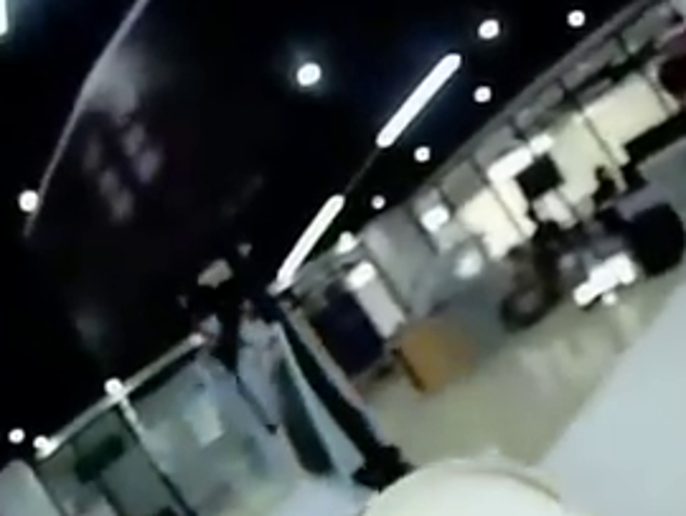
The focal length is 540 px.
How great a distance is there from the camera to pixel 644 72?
14.959ft

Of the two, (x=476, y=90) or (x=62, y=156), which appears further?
(x=476, y=90)

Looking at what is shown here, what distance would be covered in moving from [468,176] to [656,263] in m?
2.13

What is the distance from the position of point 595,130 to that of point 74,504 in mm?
6879

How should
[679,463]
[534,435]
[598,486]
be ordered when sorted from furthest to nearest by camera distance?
[534,435] > [598,486] > [679,463]

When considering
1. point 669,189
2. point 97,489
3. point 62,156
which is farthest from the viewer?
point 97,489

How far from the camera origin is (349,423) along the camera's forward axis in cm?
80.4

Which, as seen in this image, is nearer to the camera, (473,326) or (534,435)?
(534,435)

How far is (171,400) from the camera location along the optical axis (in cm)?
552.3

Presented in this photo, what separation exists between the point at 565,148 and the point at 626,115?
2.353 feet

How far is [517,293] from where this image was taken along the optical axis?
16.726 ft

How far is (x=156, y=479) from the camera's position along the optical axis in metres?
5.24

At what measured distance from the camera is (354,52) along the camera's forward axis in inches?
158.19

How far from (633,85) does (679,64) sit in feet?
9.98

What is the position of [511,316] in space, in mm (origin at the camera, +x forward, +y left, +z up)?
(5089, -1652, -561)

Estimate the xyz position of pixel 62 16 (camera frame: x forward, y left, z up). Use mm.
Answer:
(2214, 1433, 1219)

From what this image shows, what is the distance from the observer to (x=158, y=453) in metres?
5.32

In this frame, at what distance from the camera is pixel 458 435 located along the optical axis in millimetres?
3782

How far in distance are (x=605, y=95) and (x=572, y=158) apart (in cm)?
76.2

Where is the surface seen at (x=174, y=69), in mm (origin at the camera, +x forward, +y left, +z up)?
(639, 223, 242)

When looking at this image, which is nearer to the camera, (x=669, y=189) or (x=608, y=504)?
(x=608, y=504)

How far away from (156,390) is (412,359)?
281.3 cm

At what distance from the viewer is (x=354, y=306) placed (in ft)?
18.70
